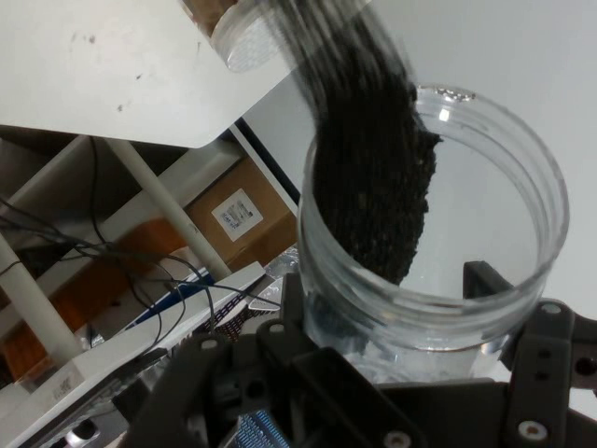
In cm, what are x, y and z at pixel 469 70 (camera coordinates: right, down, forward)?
(24.1, -21.7, 80.5)

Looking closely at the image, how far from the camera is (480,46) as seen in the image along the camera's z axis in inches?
30.88

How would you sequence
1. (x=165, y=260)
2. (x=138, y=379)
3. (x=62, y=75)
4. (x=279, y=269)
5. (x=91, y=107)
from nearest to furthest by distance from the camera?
1. (x=62, y=75)
2. (x=91, y=107)
3. (x=138, y=379)
4. (x=165, y=260)
5. (x=279, y=269)

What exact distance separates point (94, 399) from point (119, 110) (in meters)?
0.46

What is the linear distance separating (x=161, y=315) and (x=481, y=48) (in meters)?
0.61

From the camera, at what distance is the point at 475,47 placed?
78.9 cm

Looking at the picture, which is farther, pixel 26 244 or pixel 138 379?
pixel 26 244

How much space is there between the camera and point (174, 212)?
3.885 feet

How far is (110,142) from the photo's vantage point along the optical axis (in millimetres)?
1240

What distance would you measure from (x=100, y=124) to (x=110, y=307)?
2.796ft

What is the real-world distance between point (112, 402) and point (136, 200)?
0.47 m

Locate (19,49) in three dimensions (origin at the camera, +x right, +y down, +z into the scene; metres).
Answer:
(-0.201, -0.125, 0.409)

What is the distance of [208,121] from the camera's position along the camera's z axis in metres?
0.78

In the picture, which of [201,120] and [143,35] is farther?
[201,120]

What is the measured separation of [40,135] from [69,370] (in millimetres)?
996

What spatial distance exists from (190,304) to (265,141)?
0.31 m

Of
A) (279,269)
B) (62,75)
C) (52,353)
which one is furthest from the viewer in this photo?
(279,269)

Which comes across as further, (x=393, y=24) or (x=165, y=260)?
(x=165, y=260)

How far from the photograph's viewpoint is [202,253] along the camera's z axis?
1147 millimetres

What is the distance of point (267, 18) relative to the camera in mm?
340

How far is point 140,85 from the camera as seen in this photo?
1.872 feet

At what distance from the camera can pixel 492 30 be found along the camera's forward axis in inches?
30.27

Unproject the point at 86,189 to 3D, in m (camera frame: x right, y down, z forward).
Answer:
(-0.539, -0.087, 1.437)
